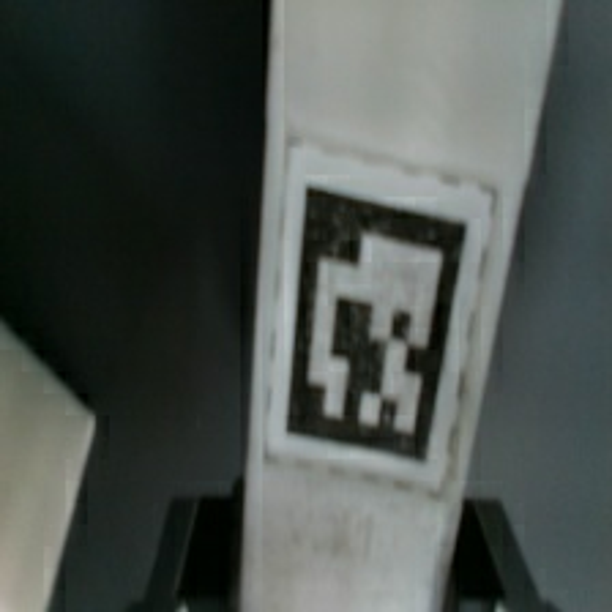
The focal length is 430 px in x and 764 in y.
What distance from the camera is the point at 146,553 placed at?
119 mm

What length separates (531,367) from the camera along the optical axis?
0.110 m

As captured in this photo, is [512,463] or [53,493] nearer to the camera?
[53,493]

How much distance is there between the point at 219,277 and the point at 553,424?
0.299 ft

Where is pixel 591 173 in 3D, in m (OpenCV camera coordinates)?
(0.062, -0.016, 0.095)

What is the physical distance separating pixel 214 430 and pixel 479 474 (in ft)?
0.238

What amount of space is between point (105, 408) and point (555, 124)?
0.107 metres

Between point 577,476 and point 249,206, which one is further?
point 577,476

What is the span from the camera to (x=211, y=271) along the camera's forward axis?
0.095 meters

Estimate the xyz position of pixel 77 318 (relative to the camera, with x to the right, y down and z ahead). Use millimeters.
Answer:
(-52, 2, 96)

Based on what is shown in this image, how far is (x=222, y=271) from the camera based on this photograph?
0.314 feet

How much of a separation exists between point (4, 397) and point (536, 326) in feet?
0.404

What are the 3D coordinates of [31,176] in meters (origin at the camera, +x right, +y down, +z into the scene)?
(-0.055, -0.014, 0.086)

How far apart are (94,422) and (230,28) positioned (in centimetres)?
6.3

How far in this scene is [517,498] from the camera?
0.408 feet

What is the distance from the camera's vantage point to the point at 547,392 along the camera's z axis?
114 mm

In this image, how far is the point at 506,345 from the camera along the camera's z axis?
108mm

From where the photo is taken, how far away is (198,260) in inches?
3.72

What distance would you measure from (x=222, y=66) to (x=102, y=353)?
0.155 feet

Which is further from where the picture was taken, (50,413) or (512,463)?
(512,463)

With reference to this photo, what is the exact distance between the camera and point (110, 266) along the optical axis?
9.3 centimetres
